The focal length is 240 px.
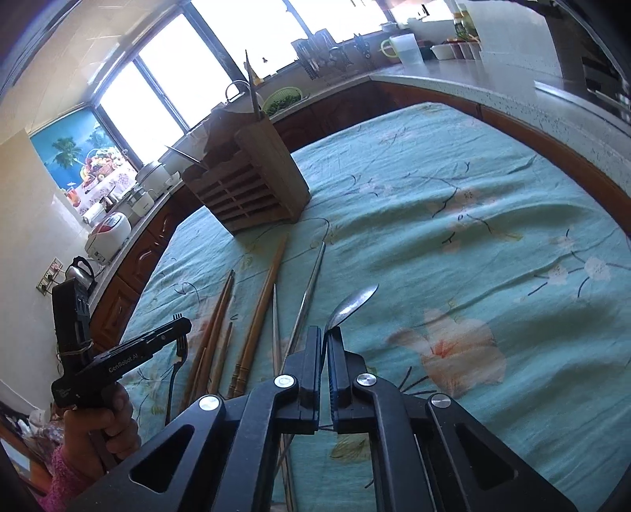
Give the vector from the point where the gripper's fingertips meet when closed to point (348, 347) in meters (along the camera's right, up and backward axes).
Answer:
(0.018, -0.017, -0.034)

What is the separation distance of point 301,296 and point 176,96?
91.26 inches

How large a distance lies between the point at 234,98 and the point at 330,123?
0.914 metres

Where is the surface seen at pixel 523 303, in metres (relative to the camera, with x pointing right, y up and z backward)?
(0.129, -0.021, -0.113)

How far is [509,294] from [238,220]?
34.8cm

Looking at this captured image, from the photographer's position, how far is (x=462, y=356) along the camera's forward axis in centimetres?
11.9

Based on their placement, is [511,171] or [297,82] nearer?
[511,171]

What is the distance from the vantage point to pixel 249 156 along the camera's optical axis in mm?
246

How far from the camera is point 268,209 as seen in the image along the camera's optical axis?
1.013 ft

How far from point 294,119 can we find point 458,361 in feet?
4.307

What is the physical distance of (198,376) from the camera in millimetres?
207

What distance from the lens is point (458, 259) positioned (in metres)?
0.162

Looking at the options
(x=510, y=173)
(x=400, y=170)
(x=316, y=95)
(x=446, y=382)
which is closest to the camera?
(x=446, y=382)

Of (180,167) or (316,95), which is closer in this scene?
(316,95)

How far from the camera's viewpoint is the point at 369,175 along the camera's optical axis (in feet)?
0.987

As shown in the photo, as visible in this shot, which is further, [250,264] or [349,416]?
[250,264]

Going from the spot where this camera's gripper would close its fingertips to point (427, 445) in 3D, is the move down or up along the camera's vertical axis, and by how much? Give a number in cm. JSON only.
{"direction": "down", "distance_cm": 1.9}

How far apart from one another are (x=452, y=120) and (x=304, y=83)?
148.1cm

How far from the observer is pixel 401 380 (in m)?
0.130

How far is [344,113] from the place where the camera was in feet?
3.517

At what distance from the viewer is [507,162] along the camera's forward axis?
7.67 inches

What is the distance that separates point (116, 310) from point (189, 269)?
0.868m

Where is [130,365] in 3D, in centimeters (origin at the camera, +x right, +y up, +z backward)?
(-15.7, -7.9, -14.3)

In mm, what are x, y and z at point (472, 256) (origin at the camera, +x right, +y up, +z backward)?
(114, 10, -157)

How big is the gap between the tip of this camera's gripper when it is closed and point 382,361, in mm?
47

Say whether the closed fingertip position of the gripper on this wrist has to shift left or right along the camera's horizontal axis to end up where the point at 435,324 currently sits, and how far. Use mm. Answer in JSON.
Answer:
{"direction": "right", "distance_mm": 73}

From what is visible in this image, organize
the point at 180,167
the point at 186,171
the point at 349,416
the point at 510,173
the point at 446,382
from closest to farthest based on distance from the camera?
the point at 349,416 → the point at 446,382 → the point at 510,173 → the point at 186,171 → the point at 180,167
